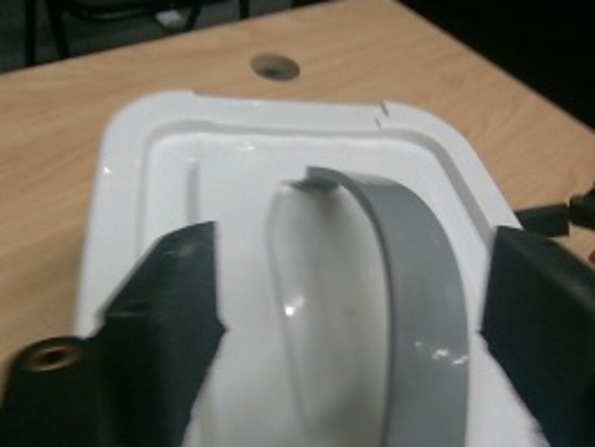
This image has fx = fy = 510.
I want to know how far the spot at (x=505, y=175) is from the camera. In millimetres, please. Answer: Estimated at 461 millimetres.
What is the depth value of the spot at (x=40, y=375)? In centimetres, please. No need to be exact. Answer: I'd say 6 centimetres.
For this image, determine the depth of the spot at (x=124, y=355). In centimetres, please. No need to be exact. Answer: Close to 7 centimetres.
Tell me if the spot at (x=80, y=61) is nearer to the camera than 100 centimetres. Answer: yes
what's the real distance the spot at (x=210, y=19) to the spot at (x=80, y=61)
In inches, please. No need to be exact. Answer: About 51 inches apart.
